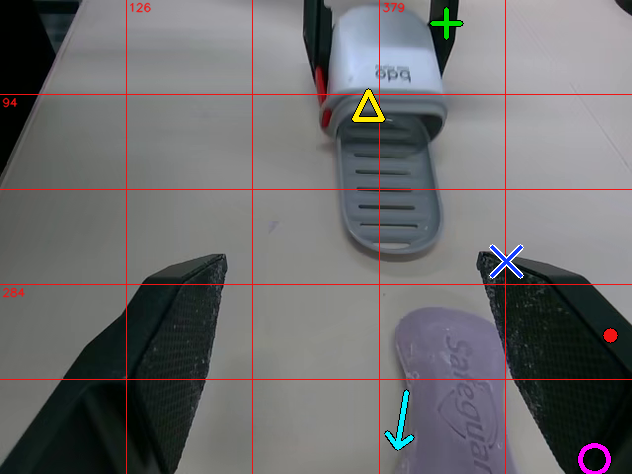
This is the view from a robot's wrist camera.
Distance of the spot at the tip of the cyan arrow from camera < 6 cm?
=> Nope.
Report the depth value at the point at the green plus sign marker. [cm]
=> About 22.6 cm.
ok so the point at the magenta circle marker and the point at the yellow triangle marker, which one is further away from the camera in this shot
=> The point at the yellow triangle marker.
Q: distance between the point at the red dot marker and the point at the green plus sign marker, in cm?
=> About 21.9 cm.
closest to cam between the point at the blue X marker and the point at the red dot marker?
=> The point at the red dot marker.
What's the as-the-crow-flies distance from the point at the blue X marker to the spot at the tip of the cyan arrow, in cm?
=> About 9.8 cm.
